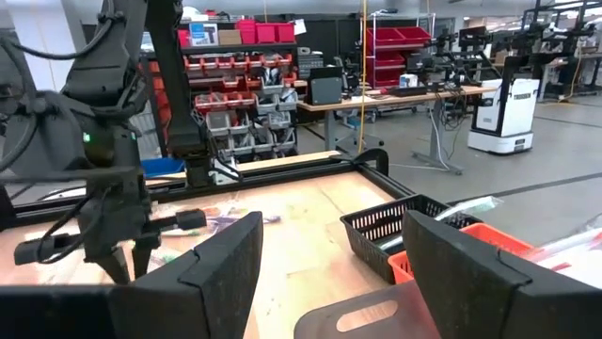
* **gripper tip distance to the orange basket at pixel (482, 231):** 13.5 inches
* **the black basket at pixel (372, 225) left or right of hand:** right
* **end effector advance needed to reach the black basket at pixel (372, 225):** 11.6 inches
* **Image up/down needed from the gripper axis for the black basket at pixel (372, 225):** down
